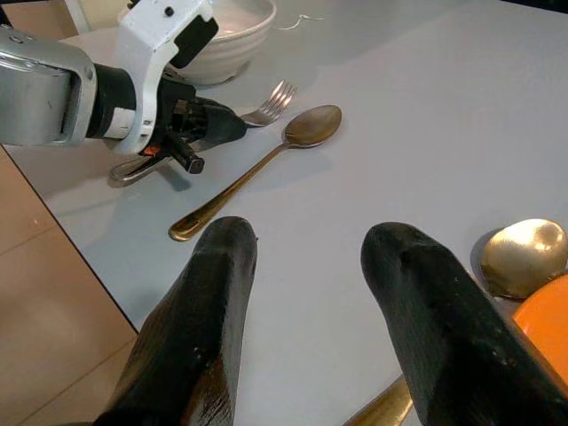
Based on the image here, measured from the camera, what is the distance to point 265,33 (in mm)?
366

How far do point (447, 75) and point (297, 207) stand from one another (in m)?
0.259

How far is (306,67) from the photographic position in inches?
16.26

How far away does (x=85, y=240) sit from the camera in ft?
0.830

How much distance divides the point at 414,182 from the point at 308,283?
124 mm

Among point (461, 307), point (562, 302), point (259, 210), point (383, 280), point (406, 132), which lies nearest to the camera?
point (461, 307)

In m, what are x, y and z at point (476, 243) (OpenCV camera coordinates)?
(0.126, 0.022, 0.235)

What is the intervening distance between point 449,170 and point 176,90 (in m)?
0.217

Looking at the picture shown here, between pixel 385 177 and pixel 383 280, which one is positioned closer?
pixel 383 280

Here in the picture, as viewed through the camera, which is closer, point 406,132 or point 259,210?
point 259,210

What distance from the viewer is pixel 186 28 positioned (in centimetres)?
21.5

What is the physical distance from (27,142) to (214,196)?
12.2cm

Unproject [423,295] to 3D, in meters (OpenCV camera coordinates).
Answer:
(0.026, 0.016, 0.067)

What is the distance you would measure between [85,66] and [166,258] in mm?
123

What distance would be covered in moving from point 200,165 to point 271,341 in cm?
13.8

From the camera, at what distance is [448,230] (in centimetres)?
24.4

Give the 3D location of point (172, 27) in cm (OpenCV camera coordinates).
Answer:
(-6.5, -10.8, 21.0)

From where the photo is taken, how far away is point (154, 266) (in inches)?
9.26

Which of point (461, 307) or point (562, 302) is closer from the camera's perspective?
point (461, 307)

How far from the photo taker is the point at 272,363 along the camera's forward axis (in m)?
0.189

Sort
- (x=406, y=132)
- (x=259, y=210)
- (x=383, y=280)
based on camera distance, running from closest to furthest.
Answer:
(x=383, y=280), (x=259, y=210), (x=406, y=132)

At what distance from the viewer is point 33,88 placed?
0.598ft

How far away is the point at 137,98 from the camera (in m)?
0.227
